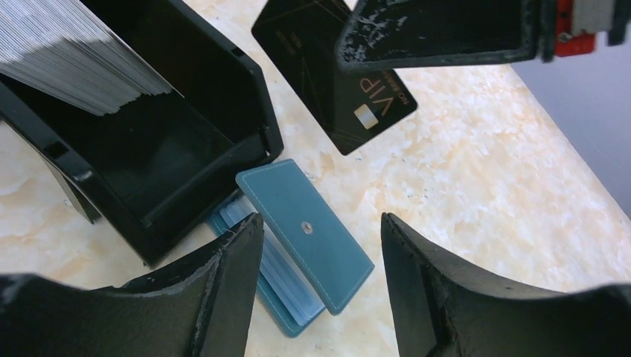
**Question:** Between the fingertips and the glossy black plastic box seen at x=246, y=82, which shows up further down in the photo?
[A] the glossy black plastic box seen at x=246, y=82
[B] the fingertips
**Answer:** [B]

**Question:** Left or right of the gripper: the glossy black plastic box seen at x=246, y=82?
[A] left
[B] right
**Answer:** [A]

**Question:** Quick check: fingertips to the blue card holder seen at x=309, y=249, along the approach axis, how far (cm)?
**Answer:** 1.4 centimeters.

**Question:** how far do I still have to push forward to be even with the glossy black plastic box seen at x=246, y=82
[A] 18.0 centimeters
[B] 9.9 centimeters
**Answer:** [B]

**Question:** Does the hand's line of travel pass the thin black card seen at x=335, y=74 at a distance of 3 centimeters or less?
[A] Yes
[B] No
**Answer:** [B]

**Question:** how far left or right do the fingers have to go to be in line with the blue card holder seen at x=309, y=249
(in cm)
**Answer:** Left by 0.7 centimeters.

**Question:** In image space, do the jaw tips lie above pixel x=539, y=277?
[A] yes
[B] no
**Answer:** [A]

